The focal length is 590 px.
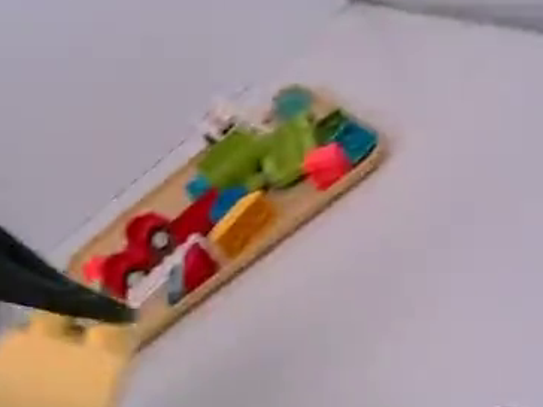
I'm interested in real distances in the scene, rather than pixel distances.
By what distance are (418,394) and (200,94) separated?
0.602m

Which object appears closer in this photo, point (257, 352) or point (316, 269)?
point (257, 352)

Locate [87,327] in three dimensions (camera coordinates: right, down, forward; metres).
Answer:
(-0.052, 0.035, 0.161)

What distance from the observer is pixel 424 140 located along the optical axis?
509 mm

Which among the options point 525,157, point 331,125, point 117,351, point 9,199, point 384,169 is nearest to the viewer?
point 117,351

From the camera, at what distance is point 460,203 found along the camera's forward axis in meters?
0.428

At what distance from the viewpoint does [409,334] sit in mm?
365

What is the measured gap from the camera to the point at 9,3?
71.9cm

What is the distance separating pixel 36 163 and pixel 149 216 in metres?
0.283

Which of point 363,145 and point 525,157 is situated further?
point 363,145

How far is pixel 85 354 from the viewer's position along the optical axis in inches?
5.76

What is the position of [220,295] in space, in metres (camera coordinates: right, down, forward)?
(-0.046, 0.082, 0.511)

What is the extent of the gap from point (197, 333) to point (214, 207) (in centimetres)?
13.3

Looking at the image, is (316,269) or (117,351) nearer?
(117,351)

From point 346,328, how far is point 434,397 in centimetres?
8.7

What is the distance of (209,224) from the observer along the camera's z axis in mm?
587

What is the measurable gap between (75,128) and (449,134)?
0.519 meters

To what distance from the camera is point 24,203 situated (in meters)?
0.813

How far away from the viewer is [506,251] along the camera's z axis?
372mm

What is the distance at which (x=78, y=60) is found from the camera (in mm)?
769

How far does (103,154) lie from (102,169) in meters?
0.022

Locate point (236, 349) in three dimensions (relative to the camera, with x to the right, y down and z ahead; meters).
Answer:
(-0.027, 0.112, 0.444)

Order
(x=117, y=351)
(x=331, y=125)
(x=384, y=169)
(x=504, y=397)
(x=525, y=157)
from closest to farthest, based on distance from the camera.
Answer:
(x=117, y=351), (x=504, y=397), (x=525, y=157), (x=384, y=169), (x=331, y=125)
